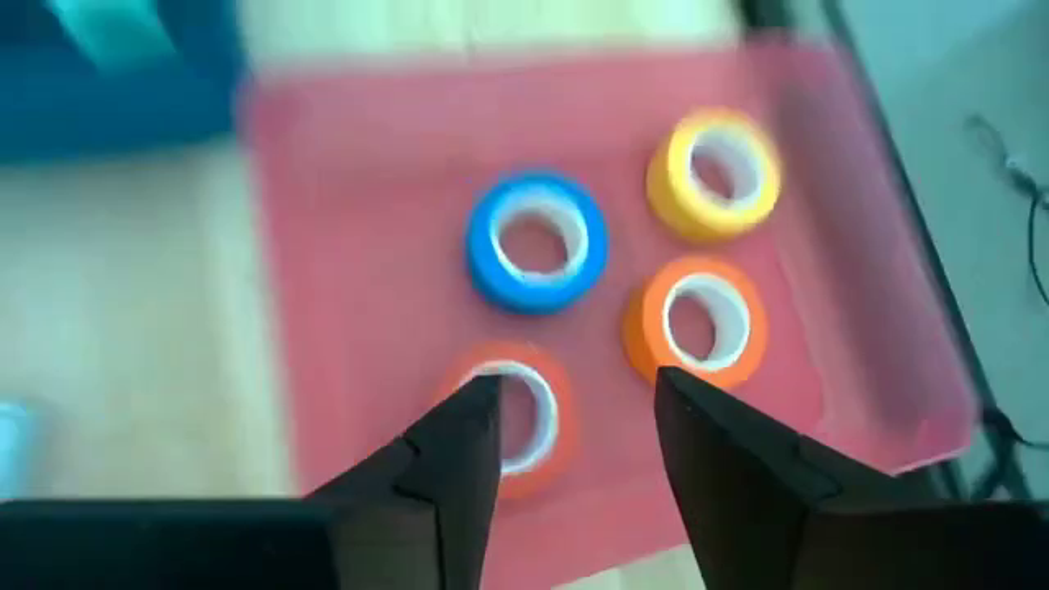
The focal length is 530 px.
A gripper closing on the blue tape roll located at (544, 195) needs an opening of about 6.0 cm.
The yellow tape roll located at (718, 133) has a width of 6.7 cm.
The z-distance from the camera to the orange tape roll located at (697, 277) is 23.8 cm.
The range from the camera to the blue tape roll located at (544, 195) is 23.2 cm.
